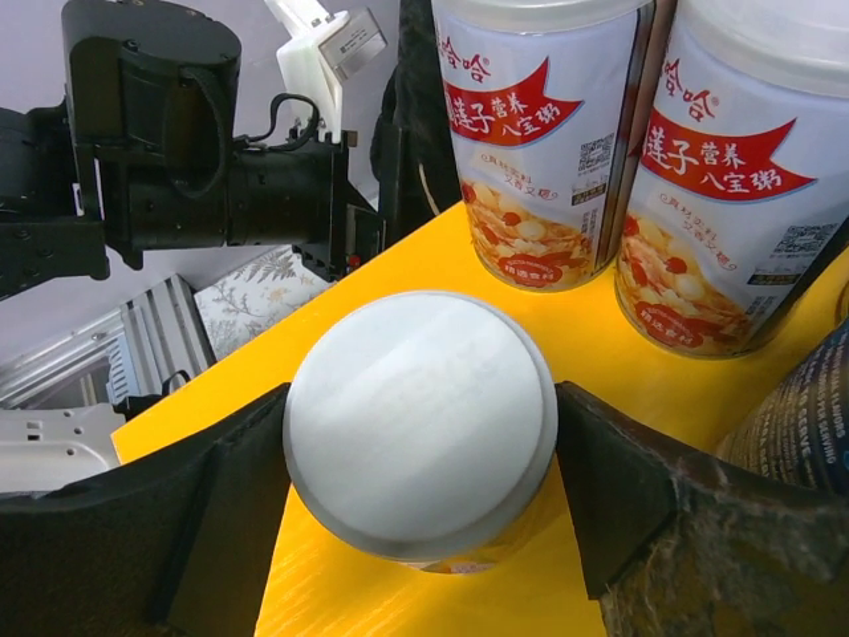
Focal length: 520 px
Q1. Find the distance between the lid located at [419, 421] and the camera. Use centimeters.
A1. 12.0 centimeters

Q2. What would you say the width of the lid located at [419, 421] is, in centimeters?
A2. 6.4 centimeters

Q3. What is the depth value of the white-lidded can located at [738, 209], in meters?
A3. 0.127 meters

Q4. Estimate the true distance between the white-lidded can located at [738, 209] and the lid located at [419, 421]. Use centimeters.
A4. 9.4 centimeters

